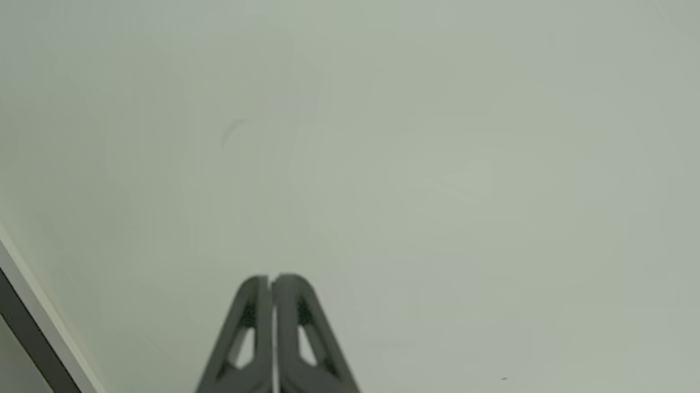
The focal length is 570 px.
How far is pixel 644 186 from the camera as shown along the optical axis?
2.046 feet

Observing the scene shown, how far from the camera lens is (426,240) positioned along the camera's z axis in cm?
64.4

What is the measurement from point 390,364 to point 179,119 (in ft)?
1.324

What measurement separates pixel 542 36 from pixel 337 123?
0.199 meters

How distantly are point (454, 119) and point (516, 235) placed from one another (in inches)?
6.06

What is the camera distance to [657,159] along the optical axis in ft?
2.006

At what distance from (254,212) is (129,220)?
14.6 centimetres

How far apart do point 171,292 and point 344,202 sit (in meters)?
0.243

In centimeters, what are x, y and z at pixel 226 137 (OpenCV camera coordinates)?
(-12.7, -6.1, 57.9)

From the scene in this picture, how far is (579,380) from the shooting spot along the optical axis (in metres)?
0.742

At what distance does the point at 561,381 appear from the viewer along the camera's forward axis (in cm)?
74.4

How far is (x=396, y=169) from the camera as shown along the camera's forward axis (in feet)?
1.984

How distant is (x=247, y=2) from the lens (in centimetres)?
52.3

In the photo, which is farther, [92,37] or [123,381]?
[123,381]

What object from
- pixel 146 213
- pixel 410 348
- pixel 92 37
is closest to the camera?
pixel 92 37

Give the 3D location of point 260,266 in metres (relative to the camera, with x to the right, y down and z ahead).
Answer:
(-0.104, 0.081, 0.650)

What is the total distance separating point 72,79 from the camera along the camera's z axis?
0.543 metres

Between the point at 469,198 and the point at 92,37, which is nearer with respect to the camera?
the point at 92,37

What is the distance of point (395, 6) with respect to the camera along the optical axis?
0.533 m

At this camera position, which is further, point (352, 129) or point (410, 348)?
point (410, 348)

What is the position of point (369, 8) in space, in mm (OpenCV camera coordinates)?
(16, -168, 533)

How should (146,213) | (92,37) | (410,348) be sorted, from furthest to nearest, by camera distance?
(410,348) → (146,213) → (92,37)

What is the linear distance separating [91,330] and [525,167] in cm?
55.7
